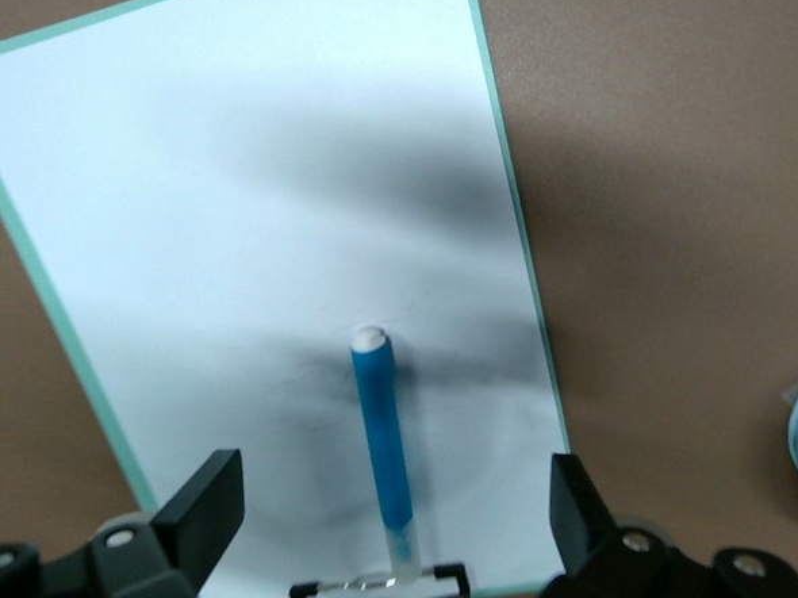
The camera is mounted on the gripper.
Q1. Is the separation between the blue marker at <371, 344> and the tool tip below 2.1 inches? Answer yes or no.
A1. no

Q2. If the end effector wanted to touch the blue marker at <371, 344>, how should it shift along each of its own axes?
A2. 0.6 inches left, then 0.9 inches up, then 2.5 inches forward

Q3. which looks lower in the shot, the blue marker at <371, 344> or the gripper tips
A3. the gripper tips

